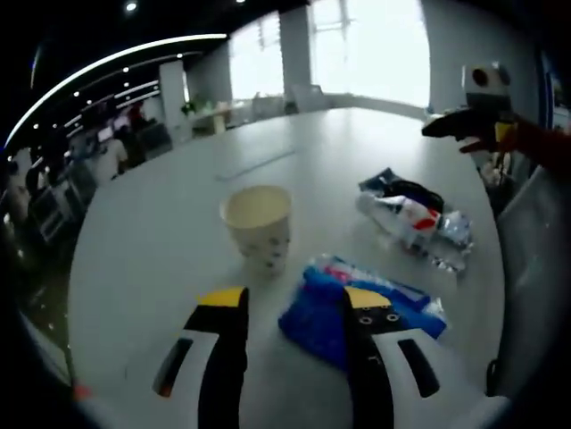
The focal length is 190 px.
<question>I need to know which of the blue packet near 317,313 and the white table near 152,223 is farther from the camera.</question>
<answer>white table</answer>
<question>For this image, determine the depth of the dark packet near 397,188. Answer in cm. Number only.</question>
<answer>30.6</answer>
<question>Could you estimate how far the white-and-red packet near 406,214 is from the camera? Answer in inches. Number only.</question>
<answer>7.8</answer>
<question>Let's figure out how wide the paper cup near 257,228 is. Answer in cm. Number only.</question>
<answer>5.9</answer>
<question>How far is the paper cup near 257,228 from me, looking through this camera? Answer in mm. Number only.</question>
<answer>153</answer>
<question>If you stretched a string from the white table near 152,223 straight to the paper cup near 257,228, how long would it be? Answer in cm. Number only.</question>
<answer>28.1</answer>
